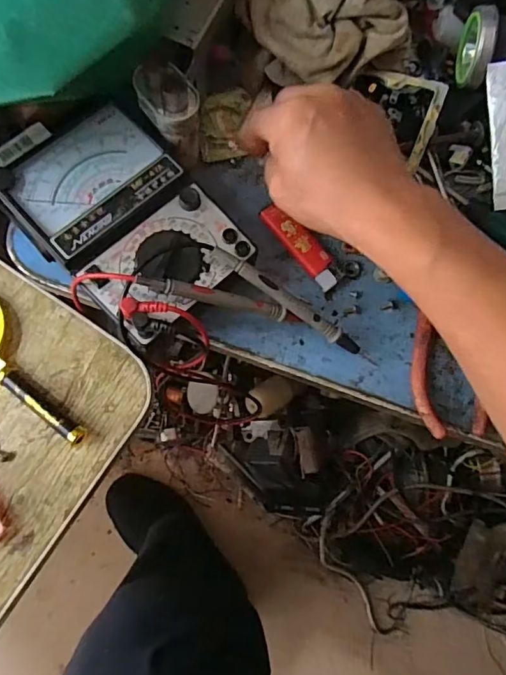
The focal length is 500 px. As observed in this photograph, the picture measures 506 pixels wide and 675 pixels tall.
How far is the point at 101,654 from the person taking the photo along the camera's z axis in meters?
0.301

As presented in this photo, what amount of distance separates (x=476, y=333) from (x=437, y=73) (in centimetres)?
25.5

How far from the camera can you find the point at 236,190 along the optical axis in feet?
1.312

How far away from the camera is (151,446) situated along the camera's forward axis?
804mm

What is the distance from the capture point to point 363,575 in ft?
2.512

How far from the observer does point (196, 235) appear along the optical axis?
349 millimetres

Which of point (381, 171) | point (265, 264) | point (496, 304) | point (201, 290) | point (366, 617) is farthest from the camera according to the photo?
point (366, 617)

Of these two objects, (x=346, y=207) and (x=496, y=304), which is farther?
(x=346, y=207)

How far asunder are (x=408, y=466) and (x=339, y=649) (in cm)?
28.9

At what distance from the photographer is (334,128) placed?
0.299 m

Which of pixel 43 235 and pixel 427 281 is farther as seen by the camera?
pixel 43 235

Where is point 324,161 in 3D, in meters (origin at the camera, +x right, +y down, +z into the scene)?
(0.043, -0.107, 0.297)

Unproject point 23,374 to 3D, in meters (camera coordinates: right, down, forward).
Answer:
(-0.159, 0.025, 0.345)

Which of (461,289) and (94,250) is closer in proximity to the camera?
(461,289)

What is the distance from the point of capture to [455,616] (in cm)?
77.0

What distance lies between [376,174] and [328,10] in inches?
6.63

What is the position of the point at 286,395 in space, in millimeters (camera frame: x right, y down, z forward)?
(41, 70, 610)

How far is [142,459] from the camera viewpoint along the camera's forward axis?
0.798 meters

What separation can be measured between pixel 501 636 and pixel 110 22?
925mm

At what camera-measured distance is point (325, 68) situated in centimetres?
37.5

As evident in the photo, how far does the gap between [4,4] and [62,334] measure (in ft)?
0.706

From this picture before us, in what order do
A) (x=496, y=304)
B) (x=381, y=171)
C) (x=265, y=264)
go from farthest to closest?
(x=265, y=264) → (x=381, y=171) → (x=496, y=304)

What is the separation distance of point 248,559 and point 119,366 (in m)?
0.529
